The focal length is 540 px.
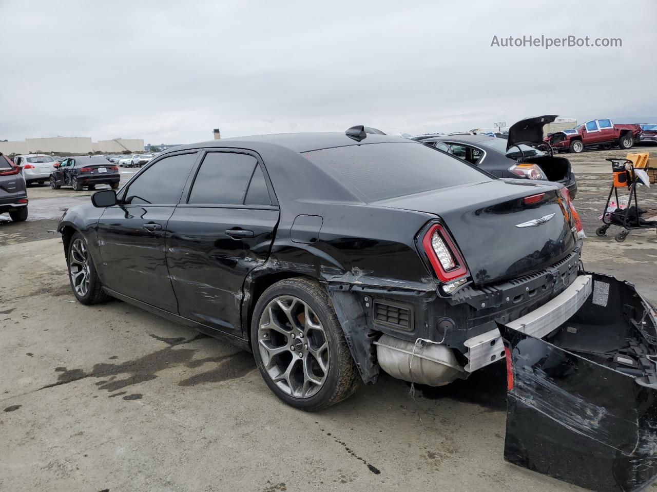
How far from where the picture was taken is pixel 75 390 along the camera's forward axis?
347 cm

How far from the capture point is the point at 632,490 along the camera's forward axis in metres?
2.17

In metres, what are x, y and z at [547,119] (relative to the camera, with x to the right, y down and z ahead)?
(2.74, -1.59, 6.69)

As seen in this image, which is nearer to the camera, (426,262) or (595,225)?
(426,262)

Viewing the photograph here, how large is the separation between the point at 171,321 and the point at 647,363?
10.6ft

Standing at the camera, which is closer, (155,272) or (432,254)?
(432,254)

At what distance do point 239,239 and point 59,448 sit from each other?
4.85 ft

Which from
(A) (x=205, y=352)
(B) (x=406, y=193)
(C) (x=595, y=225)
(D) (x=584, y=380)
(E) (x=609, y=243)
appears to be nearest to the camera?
(D) (x=584, y=380)

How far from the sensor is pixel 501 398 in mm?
3162

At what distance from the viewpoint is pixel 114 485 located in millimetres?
2484

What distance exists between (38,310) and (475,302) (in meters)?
4.49

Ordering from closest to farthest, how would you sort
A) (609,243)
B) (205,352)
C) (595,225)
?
(205,352)
(609,243)
(595,225)

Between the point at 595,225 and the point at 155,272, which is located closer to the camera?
the point at 155,272

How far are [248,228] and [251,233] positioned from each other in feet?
0.16

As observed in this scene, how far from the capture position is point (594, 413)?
222 cm

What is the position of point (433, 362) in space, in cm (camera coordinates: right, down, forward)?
(49, 54, 249)

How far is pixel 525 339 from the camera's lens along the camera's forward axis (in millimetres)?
2348

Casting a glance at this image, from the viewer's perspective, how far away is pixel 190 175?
12.8 feet

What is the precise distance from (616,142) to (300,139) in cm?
3036

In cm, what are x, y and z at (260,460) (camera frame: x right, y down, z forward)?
(-33, 105, 262)

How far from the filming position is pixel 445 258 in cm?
248

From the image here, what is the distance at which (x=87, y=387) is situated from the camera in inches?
138

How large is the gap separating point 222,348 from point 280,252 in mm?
1407
